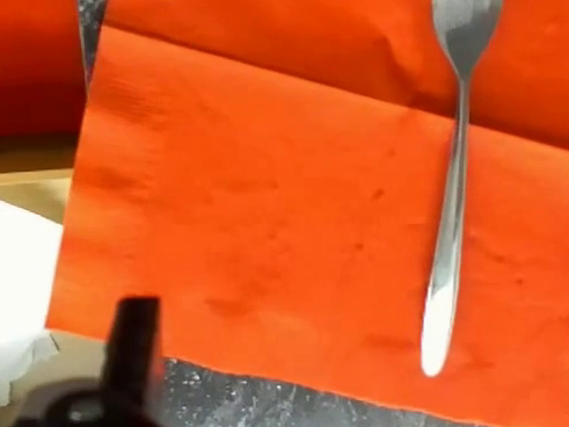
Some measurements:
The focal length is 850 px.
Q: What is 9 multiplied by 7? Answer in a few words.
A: Sixty-three
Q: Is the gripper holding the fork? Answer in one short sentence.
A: No, the gripper is not holding the fork.
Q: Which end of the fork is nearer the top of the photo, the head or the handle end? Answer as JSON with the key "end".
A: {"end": "head"}
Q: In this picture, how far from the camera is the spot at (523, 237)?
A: ~34.9 cm.
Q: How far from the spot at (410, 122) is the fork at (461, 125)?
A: ~1.9 cm.
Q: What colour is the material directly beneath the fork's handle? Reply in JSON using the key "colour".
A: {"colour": "orange"}
